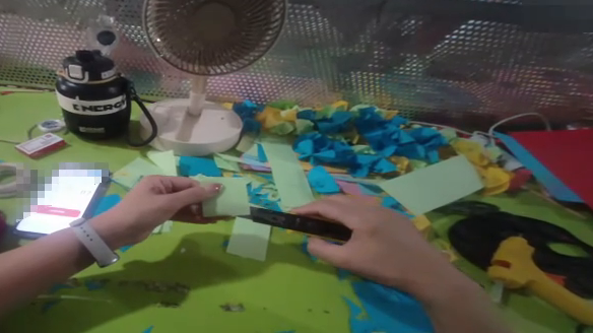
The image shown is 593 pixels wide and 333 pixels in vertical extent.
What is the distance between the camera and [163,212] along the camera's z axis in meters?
0.267

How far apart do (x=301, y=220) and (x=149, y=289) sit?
18.6 centimetres

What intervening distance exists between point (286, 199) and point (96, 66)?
1.233ft

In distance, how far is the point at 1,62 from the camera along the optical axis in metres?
0.512

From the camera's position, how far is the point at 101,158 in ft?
1.459

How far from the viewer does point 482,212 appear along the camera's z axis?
1.917 feet

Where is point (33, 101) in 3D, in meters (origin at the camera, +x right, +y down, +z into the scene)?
(-0.511, -0.183, 0.515)

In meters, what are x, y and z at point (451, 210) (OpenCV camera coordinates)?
(0.213, 0.089, 0.585)

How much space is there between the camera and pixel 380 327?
0.365m

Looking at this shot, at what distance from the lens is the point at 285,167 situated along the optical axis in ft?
1.807

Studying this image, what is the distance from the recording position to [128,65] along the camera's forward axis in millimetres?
673

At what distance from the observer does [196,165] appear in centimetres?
48.4

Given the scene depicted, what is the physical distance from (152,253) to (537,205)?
616 mm

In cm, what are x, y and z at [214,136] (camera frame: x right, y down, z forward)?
(-13.4, -7.0, 53.2)

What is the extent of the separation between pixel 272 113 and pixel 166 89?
0.751 feet

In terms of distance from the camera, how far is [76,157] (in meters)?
0.432
